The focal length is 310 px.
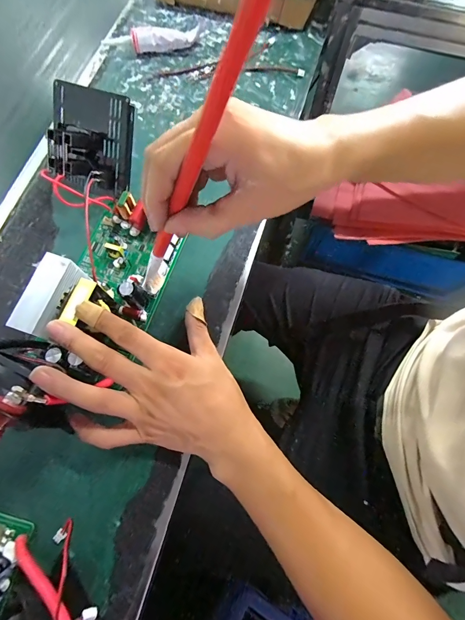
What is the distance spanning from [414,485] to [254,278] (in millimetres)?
358

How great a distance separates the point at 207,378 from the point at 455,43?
659 millimetres

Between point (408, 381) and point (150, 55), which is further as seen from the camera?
point (150, 55)

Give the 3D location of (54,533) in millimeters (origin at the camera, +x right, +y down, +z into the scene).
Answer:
(-147, 184, 255)

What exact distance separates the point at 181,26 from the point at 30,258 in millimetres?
393

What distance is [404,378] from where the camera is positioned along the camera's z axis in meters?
0.355

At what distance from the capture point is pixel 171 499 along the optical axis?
270 mm

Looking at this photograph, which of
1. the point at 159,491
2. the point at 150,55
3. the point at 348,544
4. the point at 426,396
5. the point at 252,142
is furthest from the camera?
the point at 150,55

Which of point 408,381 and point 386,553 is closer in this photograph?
point 386,553

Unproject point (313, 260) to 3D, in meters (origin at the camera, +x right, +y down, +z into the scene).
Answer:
(0.286, -0.177, 1.094)

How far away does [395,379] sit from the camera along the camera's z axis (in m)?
0.380

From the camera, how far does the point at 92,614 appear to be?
20.1cm

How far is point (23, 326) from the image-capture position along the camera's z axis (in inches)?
9.94

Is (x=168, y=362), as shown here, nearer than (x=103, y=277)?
Yes

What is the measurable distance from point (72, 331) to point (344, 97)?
1944 millimetres

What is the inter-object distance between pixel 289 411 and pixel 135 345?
2.247 feet

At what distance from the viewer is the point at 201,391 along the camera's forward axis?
0.804 feet

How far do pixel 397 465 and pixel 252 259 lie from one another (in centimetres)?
27.6

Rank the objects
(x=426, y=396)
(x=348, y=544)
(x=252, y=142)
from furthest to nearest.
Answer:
1. (x=426, y=396)
2. (x=348, y=544)
3. (x=252, y=142)

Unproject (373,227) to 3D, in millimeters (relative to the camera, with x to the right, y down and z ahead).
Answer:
(380, -221, 834)

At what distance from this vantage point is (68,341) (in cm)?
23.9

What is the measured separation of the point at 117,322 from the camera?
25.0 centimetres

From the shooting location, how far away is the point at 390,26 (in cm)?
50.2
